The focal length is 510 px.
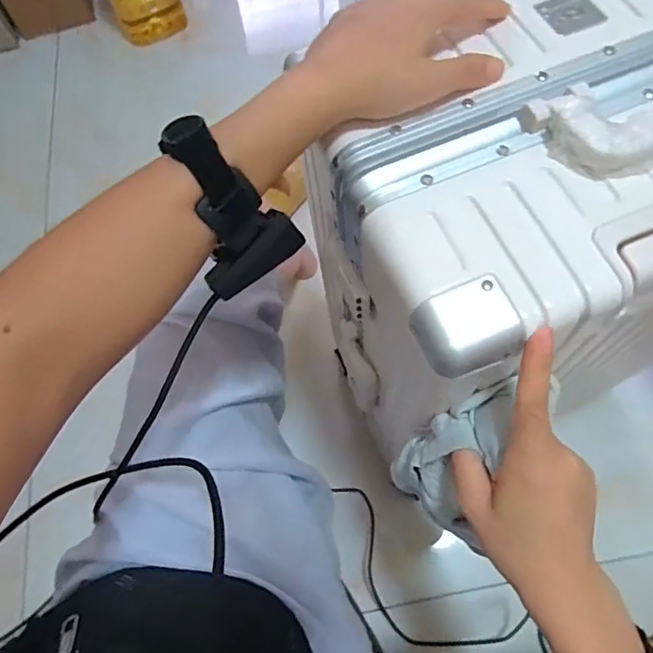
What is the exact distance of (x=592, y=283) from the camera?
0.928 ft

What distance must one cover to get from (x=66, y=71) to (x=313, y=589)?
139.8 cm

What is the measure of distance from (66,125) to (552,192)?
4.359 feet

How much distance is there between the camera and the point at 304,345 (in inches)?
40.64

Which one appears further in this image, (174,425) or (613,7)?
(174,425)

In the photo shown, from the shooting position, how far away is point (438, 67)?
1.046 feet

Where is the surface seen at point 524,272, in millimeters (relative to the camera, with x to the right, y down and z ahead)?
(114, -31, 287)

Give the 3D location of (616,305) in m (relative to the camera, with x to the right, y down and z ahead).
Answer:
(0.165, -0.012, 0.285)

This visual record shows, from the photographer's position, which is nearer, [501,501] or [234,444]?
[501,501]

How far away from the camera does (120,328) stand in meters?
0.28

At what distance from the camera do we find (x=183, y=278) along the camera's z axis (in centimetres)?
30.3

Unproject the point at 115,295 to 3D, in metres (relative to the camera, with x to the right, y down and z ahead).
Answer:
(-0.107, -0.017, 0.266)

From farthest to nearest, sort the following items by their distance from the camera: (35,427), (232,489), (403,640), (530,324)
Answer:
(403,640), (232,489), (530,324), (35,427)

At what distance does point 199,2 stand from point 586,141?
174.9cm

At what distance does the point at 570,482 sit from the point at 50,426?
0.937 feet

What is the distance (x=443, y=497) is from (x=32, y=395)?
27.7 centimetres

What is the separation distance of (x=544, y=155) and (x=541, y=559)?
24.3cm

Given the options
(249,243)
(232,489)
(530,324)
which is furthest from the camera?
(232,489)

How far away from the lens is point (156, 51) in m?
1.35

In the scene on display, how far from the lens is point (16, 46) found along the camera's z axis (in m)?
1.34

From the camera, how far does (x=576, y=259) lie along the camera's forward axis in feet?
0.94

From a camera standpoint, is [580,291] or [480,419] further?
[480,419]

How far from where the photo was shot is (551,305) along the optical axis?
0.916ft
